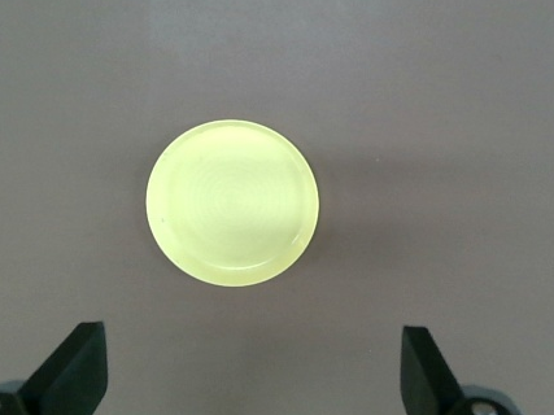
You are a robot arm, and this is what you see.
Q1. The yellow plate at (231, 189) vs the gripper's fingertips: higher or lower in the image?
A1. higher

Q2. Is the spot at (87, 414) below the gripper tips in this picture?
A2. yes

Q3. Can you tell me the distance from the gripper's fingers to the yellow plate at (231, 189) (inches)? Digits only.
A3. 15.4

